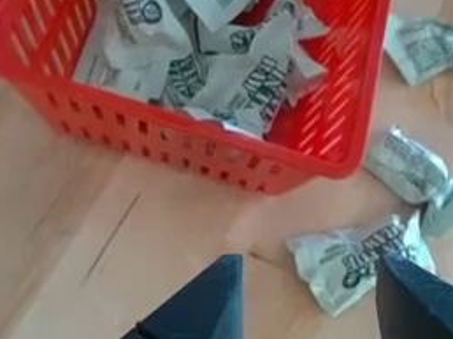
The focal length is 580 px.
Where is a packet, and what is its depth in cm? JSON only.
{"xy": [339, 253], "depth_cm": 20.7}
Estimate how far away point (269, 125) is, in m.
0.21
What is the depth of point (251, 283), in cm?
20.1
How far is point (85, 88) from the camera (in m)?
0.16
